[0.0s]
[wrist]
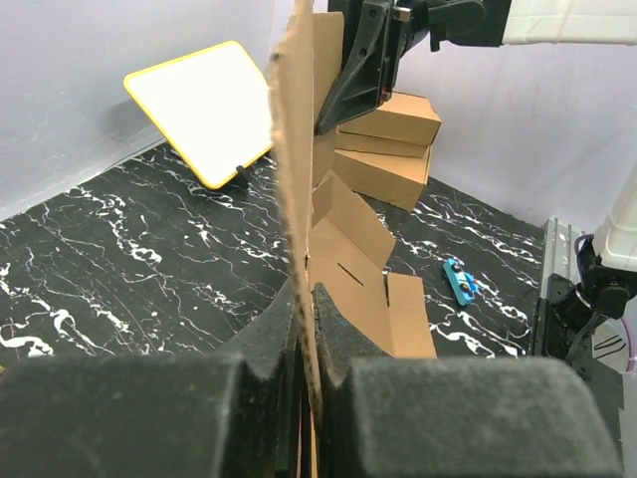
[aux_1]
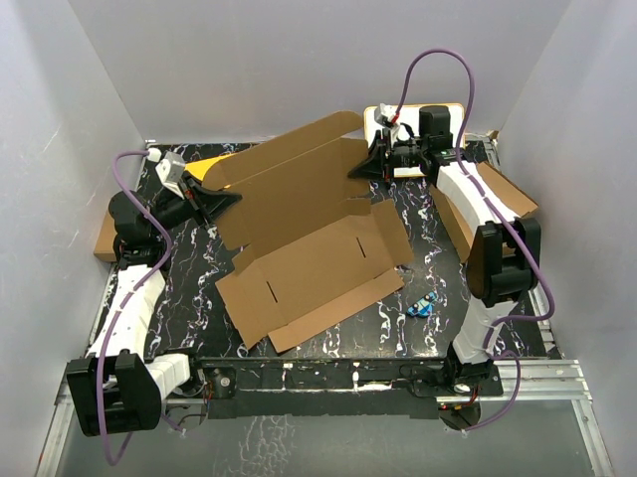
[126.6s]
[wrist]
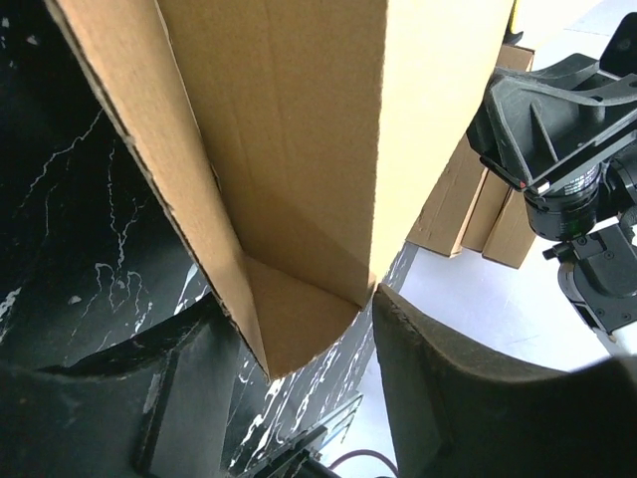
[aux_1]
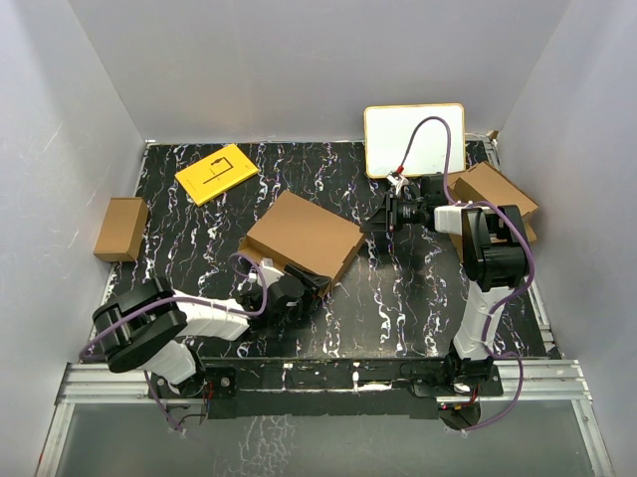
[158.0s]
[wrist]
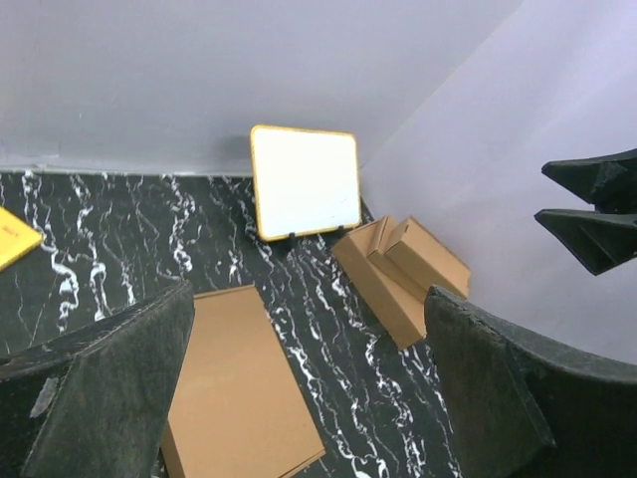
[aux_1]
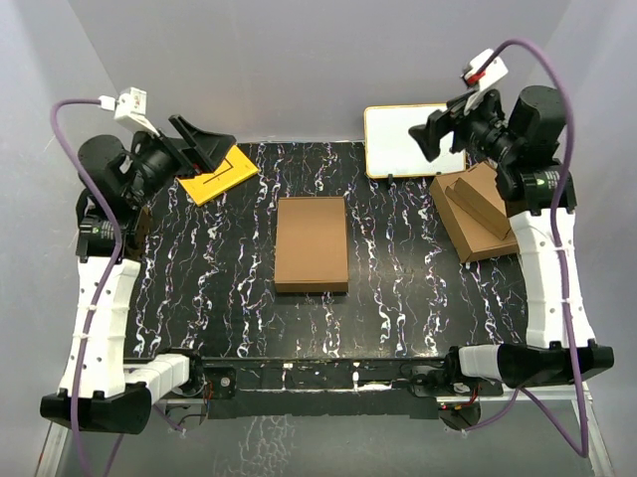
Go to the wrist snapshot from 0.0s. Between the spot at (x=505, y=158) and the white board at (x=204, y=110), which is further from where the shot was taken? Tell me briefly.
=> The spot at (x=505, y=158) is further away.
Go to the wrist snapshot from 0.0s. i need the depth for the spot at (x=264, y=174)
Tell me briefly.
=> About 72 cm from the camera.
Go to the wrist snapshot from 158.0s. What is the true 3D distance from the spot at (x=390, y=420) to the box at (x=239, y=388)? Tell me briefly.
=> Best guess: 32 cm.
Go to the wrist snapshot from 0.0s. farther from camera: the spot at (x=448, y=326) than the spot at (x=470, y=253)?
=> no
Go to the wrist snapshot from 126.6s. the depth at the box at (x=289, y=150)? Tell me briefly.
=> 9 cm from the camera.
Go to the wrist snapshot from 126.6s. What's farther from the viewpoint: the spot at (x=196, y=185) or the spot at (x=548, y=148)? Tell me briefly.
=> The spot at (x=548, y=148) is further.
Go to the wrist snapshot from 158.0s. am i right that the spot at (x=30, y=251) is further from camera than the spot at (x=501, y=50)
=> no
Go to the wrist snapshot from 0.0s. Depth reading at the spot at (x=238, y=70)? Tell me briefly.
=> I'd estimate 74 cm.
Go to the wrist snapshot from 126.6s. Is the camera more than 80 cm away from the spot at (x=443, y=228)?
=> no
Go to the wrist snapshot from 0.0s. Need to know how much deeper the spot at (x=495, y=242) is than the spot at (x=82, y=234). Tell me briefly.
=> Around 20 cm deeper.
